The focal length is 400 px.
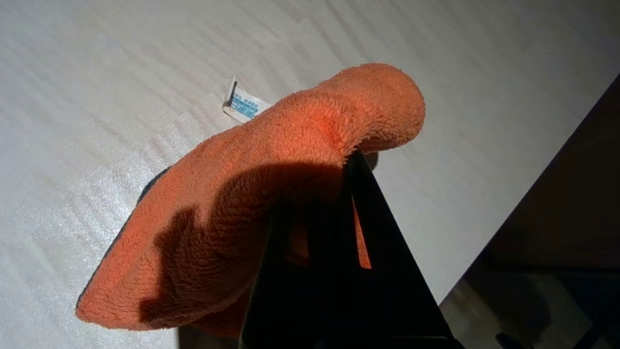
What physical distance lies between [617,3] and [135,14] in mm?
420

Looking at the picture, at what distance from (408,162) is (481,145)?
6.3 centimetres

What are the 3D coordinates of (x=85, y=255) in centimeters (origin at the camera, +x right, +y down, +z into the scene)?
(-12.7, 4.5, 21.5)

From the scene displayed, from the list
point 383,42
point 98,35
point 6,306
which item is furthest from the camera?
point 383,42

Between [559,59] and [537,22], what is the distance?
0.119 feet

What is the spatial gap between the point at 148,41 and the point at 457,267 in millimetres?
254

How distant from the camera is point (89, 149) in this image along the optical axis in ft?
0.744

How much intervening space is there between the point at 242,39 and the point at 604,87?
30.6 cm

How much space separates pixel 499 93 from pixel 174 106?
0.797 feet

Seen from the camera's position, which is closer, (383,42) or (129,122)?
(129,122)

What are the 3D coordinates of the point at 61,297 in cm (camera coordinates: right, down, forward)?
(-13.6, 6.7, 20.8)

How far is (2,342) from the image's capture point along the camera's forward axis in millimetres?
197

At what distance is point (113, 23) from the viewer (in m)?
0.246

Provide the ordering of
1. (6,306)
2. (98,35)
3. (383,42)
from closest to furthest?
(6,306) < (98,35) < (383,42)

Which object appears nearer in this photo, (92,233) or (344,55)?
(92,233)

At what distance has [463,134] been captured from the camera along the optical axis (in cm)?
29.5

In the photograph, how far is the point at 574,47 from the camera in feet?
1.128

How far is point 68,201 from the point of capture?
218mm

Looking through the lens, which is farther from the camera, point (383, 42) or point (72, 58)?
point (383, 42)

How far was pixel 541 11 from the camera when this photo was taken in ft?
1.125

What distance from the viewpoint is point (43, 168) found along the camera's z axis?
218mm

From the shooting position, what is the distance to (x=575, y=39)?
34.7 centimetres

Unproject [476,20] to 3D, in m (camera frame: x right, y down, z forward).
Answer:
(0.135, -0.125, 0.322)
